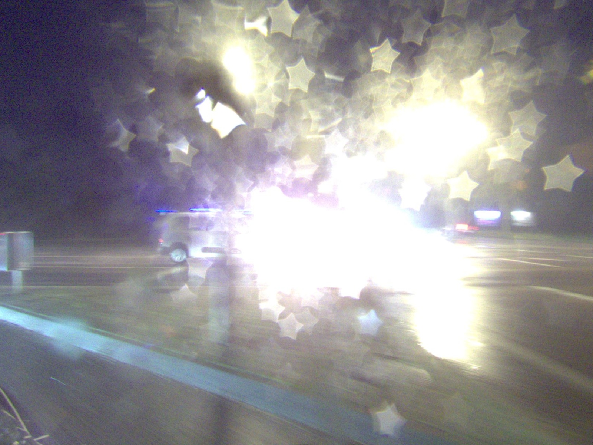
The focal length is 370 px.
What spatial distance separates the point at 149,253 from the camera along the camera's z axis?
1328 cm

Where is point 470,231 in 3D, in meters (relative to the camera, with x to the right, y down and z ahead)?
(18.35, 0.97, 38.65)

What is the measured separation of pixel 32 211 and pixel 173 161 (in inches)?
856

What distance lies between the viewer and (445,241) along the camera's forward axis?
105 feet

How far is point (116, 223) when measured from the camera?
40627mm

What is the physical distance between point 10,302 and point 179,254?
635 centimetres

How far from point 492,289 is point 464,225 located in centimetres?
2573

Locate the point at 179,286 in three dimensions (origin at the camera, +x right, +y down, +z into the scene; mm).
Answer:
(-4094, 2163, 13051)

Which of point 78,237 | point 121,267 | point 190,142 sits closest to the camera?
point 190,142

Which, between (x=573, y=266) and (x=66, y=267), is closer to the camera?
(x=573, y=266)

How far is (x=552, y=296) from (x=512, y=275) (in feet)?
9.21

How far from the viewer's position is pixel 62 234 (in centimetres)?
3887

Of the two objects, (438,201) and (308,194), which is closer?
(308,194)

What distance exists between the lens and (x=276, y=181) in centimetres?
3333

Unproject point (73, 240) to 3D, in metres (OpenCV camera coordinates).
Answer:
(-24.48, 1.88, 41.16)

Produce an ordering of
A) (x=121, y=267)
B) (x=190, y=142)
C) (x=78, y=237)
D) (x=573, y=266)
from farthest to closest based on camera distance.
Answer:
(x=78, y=237)
(x=121, y=267)
(x=573, y=266)
(x=190, y=142)

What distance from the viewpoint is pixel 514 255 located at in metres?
15.4

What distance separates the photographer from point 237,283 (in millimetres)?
12842

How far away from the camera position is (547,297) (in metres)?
6.92

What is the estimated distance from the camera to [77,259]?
16556mm

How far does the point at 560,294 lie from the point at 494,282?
74.3 inches

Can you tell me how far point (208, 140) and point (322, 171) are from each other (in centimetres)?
245

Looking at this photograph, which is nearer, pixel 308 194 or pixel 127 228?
pixel 308 194
